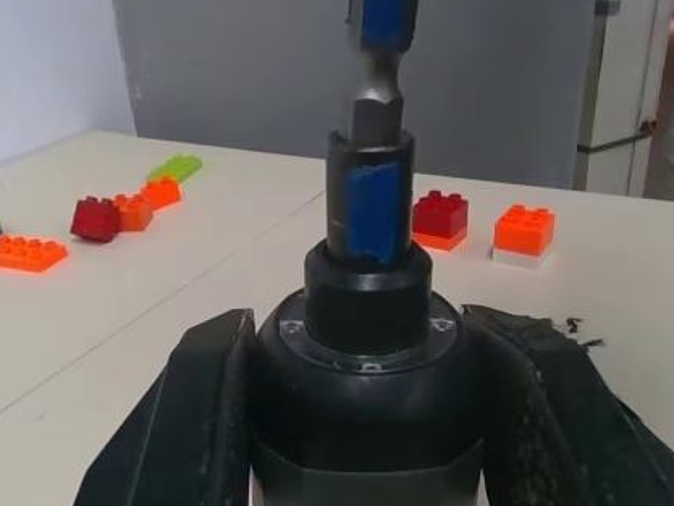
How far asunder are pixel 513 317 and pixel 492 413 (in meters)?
0.014

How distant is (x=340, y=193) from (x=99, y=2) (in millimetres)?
810

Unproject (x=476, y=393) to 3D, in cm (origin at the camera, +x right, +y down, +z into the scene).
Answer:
(1.7, 1.8, 8.1)

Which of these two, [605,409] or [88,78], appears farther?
[88,78]

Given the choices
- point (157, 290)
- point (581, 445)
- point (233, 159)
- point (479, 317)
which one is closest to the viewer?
point (581, 445)

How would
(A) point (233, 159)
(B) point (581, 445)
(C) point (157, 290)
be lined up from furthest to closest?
(A) point (233, 159) > (C) point (157, 290) > (B) point (581, 445)

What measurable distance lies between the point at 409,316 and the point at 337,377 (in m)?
0.012

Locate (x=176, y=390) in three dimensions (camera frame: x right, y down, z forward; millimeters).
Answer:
(-18, 15, 71)

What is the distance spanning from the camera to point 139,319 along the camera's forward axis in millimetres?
375

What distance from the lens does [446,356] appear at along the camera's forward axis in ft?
0.263

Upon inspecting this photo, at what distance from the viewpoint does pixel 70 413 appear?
0.986 ft

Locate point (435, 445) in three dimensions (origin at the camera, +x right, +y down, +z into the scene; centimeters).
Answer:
(1.2, 2.3, 7.5)

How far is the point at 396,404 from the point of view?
0.243ft

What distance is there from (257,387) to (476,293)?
326mm

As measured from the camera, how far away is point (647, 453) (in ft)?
0.208

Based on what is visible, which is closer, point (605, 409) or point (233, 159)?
point (605, 409)

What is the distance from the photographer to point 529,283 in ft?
1.315

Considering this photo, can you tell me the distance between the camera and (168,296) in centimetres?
39.8

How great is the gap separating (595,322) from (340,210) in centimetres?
31.8

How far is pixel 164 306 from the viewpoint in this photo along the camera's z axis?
1.273ft

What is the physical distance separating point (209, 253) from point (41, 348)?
138 mm

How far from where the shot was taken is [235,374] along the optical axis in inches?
3.02

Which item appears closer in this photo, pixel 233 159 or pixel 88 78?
pixel 233 159
